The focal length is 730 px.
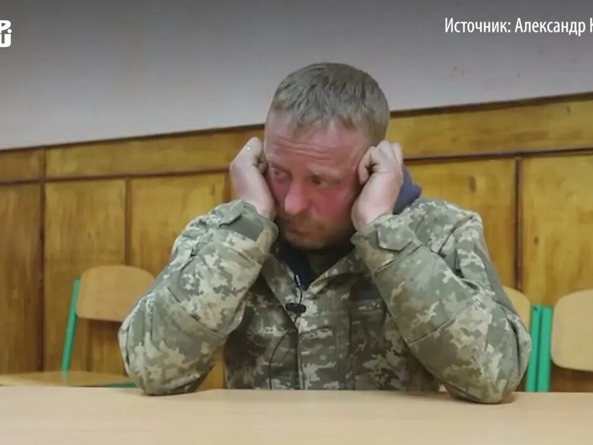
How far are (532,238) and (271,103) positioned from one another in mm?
1221

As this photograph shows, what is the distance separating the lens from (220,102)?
2.77 meters

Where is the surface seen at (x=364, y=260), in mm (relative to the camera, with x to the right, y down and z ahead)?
(103, 57, 1104)

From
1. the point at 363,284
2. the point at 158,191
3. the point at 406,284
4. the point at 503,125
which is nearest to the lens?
the point at 406,284

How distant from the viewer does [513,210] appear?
220cm

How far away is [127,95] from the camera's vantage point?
301 centimetres

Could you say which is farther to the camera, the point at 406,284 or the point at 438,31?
the point at 438,31

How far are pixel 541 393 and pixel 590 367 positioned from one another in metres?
0.91

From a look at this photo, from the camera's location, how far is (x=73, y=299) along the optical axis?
291cm

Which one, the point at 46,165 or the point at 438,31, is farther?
the point at 46,165

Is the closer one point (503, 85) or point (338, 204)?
point (338, 204)

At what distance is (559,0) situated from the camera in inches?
85.0

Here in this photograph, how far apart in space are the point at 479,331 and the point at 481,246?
8.3 inches

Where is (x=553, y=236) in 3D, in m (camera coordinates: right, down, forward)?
(0.75, 0.04, 2.15)

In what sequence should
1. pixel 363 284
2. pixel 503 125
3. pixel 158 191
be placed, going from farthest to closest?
pixel 158 191 > pixel 503 125 > pixel 363 284

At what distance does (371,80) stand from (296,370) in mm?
517

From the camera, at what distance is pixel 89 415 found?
89cm

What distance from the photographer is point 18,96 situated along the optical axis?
3.33 metres

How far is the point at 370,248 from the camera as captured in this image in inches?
42.8

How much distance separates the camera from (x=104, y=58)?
306 cm

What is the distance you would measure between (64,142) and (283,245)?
2.16 m

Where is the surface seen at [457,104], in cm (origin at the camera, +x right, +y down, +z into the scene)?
(51, -37, 231)

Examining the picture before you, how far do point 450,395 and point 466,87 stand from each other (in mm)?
1425
